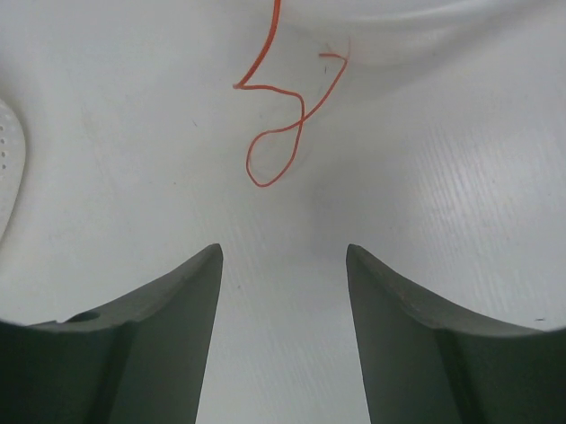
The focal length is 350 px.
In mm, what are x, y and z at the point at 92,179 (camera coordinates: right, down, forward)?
(-175, -30, 321)

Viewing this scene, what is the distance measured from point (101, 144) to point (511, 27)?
324 millimetres

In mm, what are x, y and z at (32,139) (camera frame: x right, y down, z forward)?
(-241, -70, 337)

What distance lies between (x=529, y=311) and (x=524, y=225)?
0.187 feet

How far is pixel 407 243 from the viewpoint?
9.64 inches

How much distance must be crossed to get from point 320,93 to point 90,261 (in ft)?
0.85

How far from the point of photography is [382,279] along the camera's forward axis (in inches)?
4.03

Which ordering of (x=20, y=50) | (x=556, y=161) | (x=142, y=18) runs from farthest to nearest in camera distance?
(x=20, y=50)
(x=142, y=18)
(x=556, y=161)

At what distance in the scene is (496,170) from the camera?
225 mm

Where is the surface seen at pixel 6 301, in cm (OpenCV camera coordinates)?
(-29.2, 9.5, 36.7)

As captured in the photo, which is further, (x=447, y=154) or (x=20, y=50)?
(x=20, y=50)

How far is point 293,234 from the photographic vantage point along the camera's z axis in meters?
0.27

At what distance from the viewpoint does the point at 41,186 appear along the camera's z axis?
33.9cm

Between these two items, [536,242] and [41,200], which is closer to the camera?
[536,242]

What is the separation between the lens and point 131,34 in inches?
11.64

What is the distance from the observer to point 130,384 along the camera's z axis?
6.5 centimetres

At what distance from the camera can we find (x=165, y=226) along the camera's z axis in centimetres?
30.2

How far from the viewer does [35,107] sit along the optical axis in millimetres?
333

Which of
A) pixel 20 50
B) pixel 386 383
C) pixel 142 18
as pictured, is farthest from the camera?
pixel 20 50

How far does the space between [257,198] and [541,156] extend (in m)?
0.19

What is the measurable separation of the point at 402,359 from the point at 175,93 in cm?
27.3

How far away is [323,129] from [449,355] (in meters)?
0.22

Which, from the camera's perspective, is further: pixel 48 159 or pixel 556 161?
pixel 48 159
